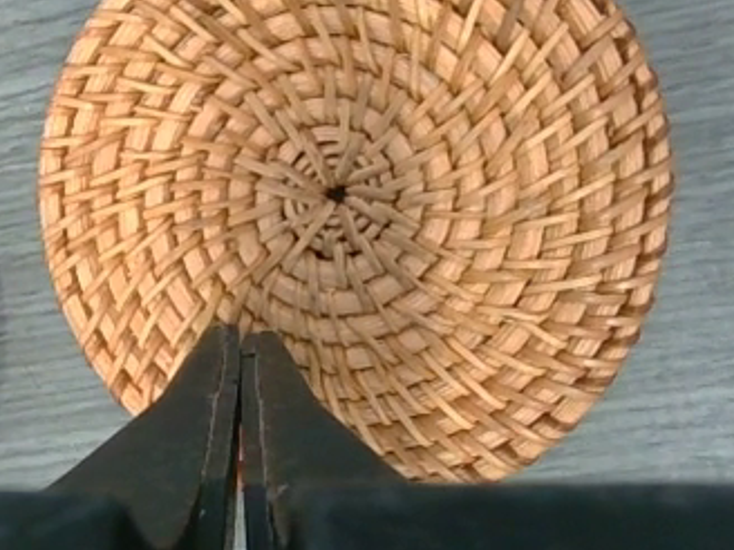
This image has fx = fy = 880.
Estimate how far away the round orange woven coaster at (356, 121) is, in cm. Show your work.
Real size ≈ 10.1 cm
Edge pixels: (55, 96), (665, 239)
Size in pixels = sqrt((665 - 55)^2 + (239 - 96)^2) = 627 px
Depth = focal length * real size / size in pixels = 880 * 10.1 / 627 = 14.2 cm
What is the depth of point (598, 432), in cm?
14.6
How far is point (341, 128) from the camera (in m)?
0.143
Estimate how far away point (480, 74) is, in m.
0.136
